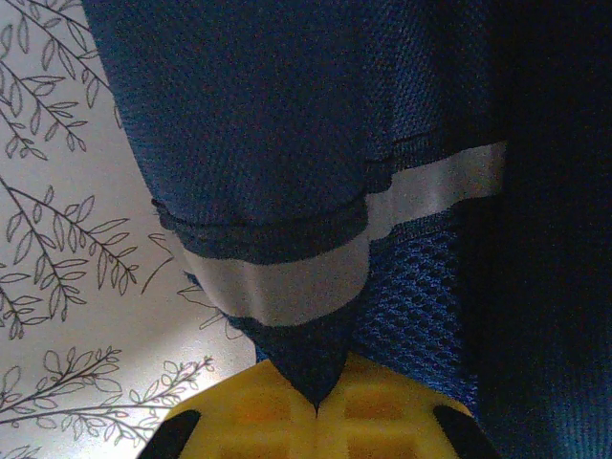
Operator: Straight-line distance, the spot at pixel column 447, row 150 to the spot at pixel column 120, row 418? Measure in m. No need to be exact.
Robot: I'd say 0.10m.
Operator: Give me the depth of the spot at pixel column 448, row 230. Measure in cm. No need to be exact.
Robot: That's 8cm.
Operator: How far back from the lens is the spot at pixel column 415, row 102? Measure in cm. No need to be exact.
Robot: Estimated at 7cm.
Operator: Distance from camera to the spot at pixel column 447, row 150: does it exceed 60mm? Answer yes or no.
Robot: Yes
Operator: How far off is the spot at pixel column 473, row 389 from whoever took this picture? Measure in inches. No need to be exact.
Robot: 4in or so.
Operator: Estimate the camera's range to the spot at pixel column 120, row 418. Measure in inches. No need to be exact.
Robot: Looks like 4in.
